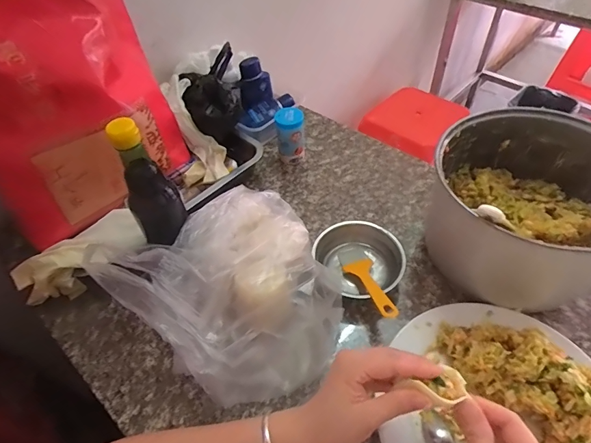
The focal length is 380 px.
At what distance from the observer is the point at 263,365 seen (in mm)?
424

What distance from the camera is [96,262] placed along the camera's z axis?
1.533ft

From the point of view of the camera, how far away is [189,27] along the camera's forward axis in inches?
27.95

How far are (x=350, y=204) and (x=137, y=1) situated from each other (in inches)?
16.99

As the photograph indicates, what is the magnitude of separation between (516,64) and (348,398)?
2491mm

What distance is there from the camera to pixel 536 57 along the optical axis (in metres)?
2.248

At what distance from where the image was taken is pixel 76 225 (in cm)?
53.1

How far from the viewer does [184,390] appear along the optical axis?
0.453 m

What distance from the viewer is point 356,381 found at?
32.7 cm

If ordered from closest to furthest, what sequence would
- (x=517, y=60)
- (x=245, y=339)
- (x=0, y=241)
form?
(x=245, y=339) → (x=0, y=241) → (x=517, y=60)

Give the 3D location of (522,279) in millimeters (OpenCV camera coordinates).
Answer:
(251, 65, 425)

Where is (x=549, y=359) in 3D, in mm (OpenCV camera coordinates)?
(253, 137, 383)

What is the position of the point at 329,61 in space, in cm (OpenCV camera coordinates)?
(10.8, -51.0, 122.2)

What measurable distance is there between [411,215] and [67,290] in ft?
1.688

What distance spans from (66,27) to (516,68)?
2.422 metres

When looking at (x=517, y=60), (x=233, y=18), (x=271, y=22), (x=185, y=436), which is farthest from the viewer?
(x=517, y=60)

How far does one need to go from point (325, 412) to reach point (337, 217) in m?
0.329

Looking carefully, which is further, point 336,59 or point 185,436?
point 336,59

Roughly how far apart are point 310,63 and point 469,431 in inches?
42.97

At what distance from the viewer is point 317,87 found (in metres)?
1.260

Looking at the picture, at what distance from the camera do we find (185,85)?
2.179 ft

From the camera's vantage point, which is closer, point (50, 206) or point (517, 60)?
point (50, 206)

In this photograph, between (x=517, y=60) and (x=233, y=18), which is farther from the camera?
(x=517, y=60)
